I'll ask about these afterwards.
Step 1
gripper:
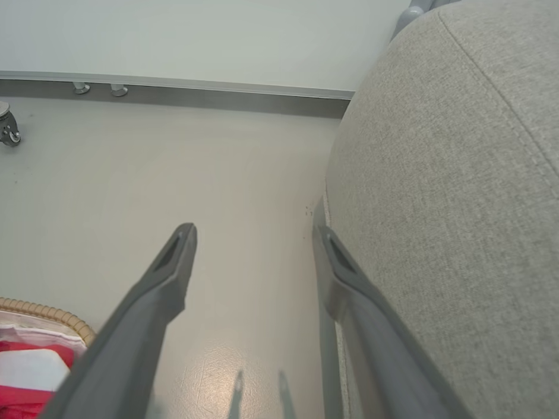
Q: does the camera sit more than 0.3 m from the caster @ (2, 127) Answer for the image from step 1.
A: Yep
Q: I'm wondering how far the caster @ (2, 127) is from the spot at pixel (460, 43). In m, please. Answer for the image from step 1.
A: 0.712
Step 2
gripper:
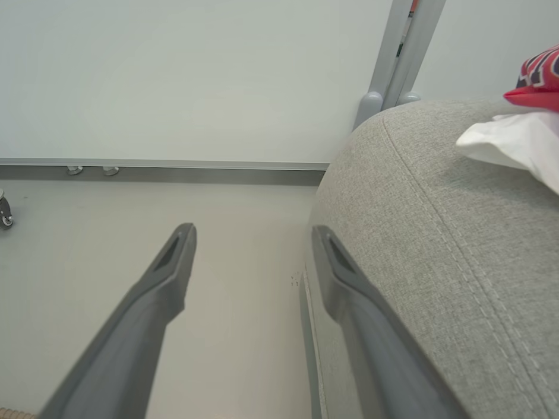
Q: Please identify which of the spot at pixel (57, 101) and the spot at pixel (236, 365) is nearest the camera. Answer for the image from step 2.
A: spot at pixel (236, 365)
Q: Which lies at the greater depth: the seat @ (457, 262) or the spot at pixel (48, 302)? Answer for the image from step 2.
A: spot at pixel (48, 302)
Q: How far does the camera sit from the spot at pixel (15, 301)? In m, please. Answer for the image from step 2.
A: 0.440
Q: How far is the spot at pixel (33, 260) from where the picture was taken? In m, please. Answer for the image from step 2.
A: 0.497
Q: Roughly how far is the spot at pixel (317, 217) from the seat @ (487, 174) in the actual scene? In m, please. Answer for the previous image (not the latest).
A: 0.342
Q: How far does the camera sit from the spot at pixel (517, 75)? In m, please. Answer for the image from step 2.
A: 0.547
